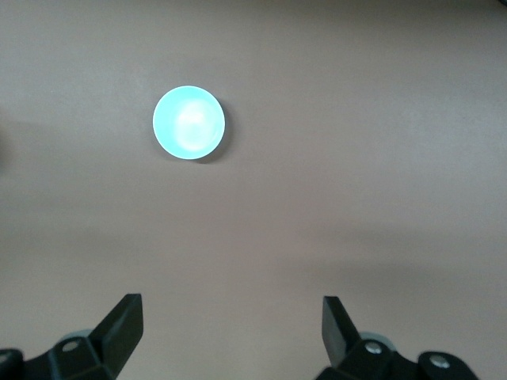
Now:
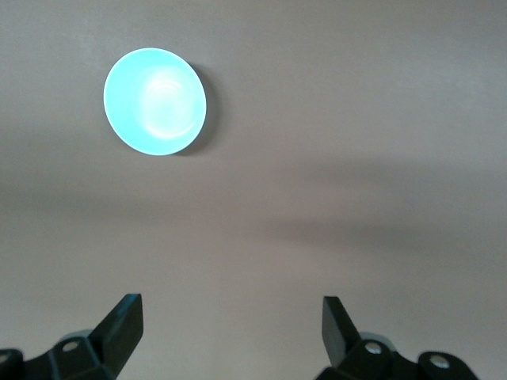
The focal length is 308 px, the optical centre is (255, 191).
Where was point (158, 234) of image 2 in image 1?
[180, 226]
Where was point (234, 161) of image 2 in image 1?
[241, 169]
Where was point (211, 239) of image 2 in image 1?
[222, 230]
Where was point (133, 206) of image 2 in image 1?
[163, 202]
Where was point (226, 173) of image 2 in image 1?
[236, 178]
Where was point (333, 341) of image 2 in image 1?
on the gripper
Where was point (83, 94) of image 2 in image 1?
[134, 118]
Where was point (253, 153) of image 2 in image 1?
[256, 163]
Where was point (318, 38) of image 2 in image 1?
[303, 82]
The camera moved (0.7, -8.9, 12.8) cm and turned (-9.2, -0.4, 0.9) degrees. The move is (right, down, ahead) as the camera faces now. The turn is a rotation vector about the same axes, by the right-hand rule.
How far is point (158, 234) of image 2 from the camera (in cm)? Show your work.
Match in image 1: (180, 226)
Lens distortion: small
Corrected for the turn = (180, 226) rotated by (9.2, 0.4, -0.9) degrees = (183, 178)
Disparity in y = 178 - 234 = -56 px
Pixels from centre = 178 - 191 = -13 px
Depth = (focal length × move down - pixels from centre × move ahead) / disparity = (308 × (-8.9) - (-13) × 12.8) / (-56) = (-2741.2 - (-166.4)) / (-56) = -2574.8 / (-56) = 46.0 cm
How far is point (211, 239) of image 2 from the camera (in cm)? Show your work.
Match in image 1: (222, 230)
Lens distortion: small
Corrected for the turn = (222, 230) rotated by (9.2, 0.4, -0.9) degrees = (225, 181)
Disparity in y = 181 - 239 = -58 px
Pixels from centre = 181 - 191 = -10 px
Depth = (focal length × move down - pixels from centre × move ahead) / disparity = (308 × (-8.9) - (-10) × 12.8) / (-58) = (-2741.2 - (-128)) / (-58) = -2613.2 / (-58) = 45.1 cm
